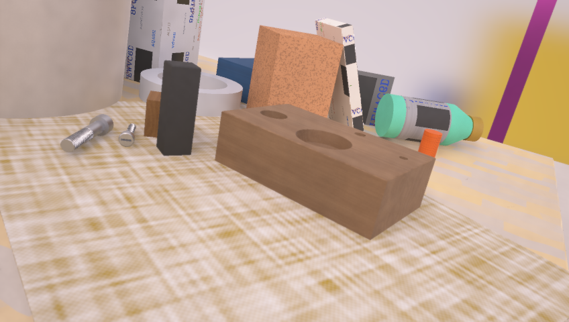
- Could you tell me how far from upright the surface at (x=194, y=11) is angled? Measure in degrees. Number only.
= 0
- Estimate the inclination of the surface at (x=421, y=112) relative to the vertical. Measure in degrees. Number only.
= 35
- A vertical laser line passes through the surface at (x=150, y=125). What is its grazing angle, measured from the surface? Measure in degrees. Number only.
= 0
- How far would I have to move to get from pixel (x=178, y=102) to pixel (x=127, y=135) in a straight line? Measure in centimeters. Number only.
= 5
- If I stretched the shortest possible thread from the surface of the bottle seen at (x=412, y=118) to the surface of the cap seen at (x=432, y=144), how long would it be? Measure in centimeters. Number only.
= 2
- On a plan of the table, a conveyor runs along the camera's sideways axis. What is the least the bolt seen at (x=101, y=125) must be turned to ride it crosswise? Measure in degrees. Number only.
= 1
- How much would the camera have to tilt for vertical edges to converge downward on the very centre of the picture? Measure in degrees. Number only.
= 70
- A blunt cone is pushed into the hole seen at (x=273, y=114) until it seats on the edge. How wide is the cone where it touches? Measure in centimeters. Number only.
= 2
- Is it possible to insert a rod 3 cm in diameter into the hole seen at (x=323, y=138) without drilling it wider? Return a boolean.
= true
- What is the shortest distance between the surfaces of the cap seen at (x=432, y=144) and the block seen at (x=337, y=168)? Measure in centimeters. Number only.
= 14
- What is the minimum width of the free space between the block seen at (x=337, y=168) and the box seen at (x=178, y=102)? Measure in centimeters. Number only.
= 2
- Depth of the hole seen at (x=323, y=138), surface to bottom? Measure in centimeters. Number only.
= 1
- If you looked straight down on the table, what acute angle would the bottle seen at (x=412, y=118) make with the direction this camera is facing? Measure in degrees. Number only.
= 78
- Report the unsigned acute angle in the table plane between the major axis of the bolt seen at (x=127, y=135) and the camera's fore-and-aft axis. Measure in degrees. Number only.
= 14
